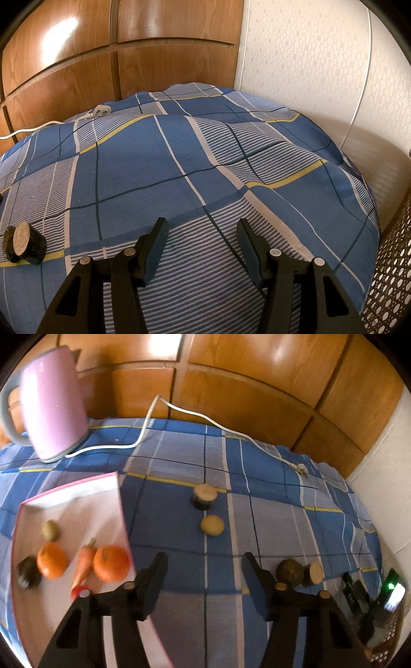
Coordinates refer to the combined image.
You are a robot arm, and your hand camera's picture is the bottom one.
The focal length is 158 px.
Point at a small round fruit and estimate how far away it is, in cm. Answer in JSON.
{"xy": [212, 524], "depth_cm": 19.7}
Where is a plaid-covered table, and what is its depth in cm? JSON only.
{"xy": [180, 499], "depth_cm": 22.9}
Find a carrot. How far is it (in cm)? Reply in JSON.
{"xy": [84, 564], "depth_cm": 12.6}
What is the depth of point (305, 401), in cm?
28.6
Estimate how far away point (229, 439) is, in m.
0.329
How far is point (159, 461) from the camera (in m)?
0.260
